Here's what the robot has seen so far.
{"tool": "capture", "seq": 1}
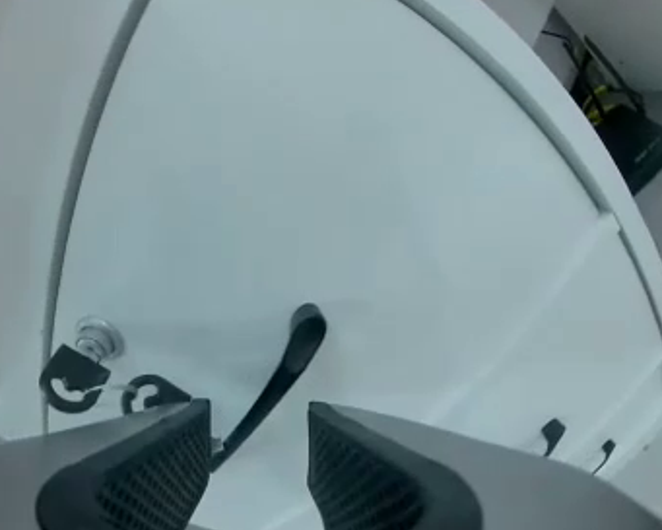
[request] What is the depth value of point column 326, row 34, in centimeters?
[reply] 7.1 cm
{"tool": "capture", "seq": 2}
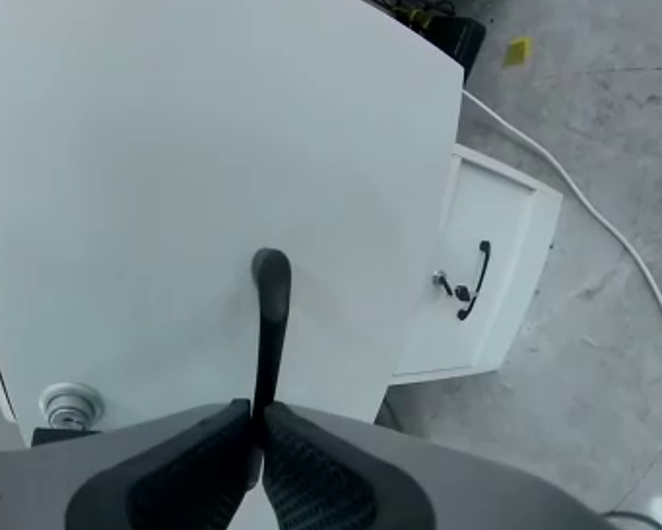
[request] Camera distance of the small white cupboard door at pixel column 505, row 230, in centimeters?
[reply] 42.9 cm
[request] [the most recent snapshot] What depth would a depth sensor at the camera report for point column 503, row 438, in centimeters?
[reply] 51.2 cm
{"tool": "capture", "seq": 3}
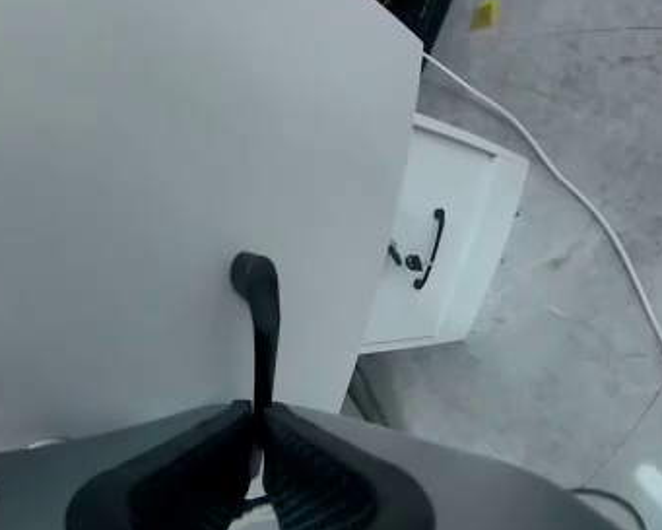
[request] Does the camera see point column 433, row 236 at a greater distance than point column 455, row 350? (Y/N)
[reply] N
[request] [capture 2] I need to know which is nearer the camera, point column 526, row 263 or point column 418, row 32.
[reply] Point column 526, row 263
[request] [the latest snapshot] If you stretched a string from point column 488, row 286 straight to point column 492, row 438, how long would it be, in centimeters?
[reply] 27.4 cm
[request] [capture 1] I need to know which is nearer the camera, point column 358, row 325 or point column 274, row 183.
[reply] Point column 274, row 183
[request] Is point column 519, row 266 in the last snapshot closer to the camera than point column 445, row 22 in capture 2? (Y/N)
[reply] Y
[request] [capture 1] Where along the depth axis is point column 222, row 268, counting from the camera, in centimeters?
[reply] 9.3 cm
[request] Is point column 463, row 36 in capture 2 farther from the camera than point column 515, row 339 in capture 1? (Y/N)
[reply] Y
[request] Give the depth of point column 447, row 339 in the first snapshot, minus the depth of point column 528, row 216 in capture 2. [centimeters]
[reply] -31.7 cm
